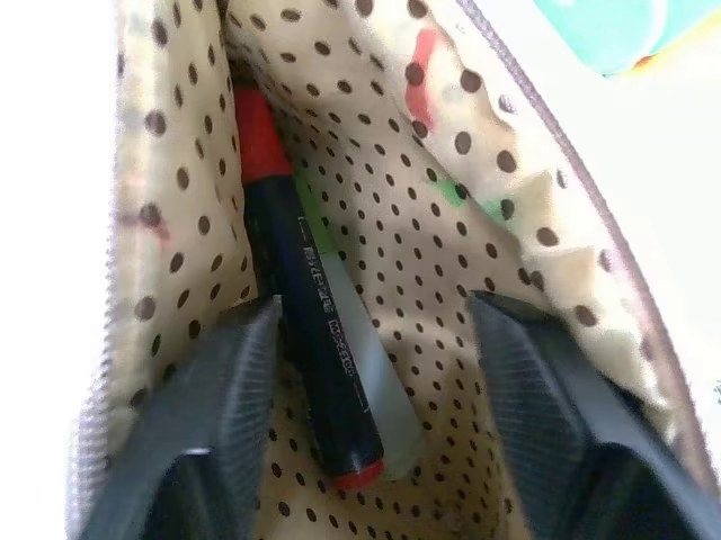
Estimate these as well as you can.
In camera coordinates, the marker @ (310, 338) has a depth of 5.4 inches.
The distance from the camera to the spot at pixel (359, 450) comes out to 5.3 inches.
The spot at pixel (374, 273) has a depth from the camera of 6.3 inches.
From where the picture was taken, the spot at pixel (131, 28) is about 2.6 inches away.
